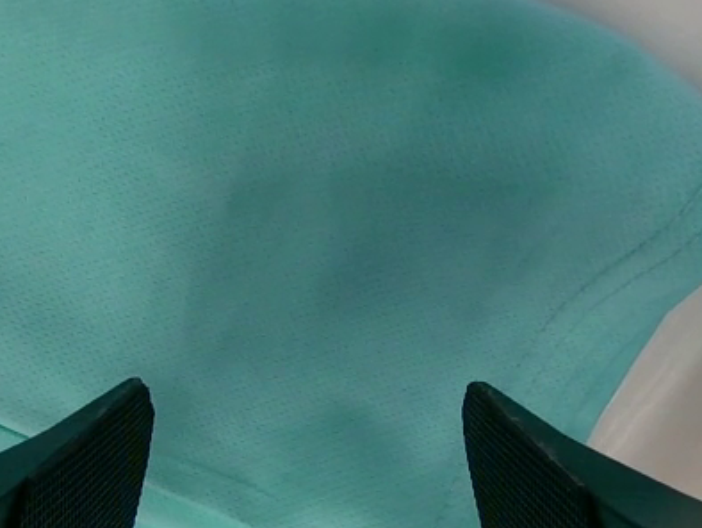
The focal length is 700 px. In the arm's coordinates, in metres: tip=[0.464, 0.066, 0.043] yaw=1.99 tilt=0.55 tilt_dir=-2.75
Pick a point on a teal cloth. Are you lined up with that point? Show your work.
Teal cloth: at (196, 140)
Where the gripper would land: (303, 354)
Offset right in the image ≈ -0.024 m
Offset up in the image ≈ 0.051 m
Image right, in the arm's axes = (cos(yaw), sin(yaw)) = (cos(1.99), sin(1.99)) = (-0.407, 0.913)
Image up, in the arm's axes = (-sin(yaw), cos(yaw)) = (-0.913, -0.407)
Move = offset right × image right + offset up × image up = -0.024 × (-0.407, 0.913) + 0.051 × (-0.913, -0.407) = (-0.037, -0.043) m
New position = tip + move = (0.464, 0.066) + (-0.037, -0.043) = (0.427, 0.023) m
Distance to move = √((-0.037)² + (-0.043)²) = 0.057 m
Lined up (within 0.02 m)? 0.057 ≥ 0.02, so no
